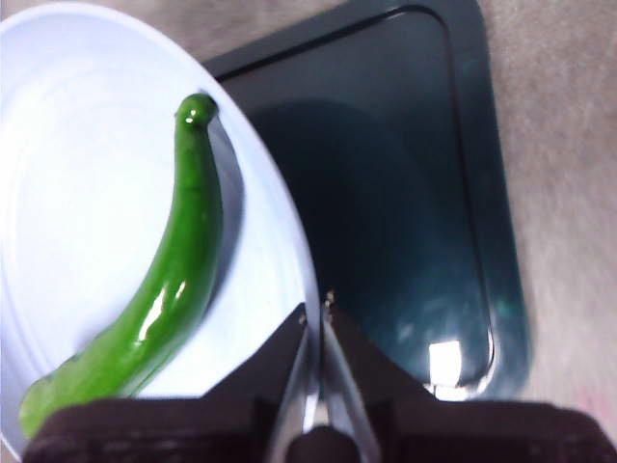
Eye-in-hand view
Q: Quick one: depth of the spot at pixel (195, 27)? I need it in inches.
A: about 8.6 in
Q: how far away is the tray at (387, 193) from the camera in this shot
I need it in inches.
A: about 7.0 in
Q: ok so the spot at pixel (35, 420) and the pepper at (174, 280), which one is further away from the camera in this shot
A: the spot at pixel (35, 420)
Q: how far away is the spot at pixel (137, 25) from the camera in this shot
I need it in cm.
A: about 13.3 cm
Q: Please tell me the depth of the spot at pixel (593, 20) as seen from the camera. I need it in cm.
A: about 14.5 cm
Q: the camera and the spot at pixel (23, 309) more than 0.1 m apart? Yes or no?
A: yes
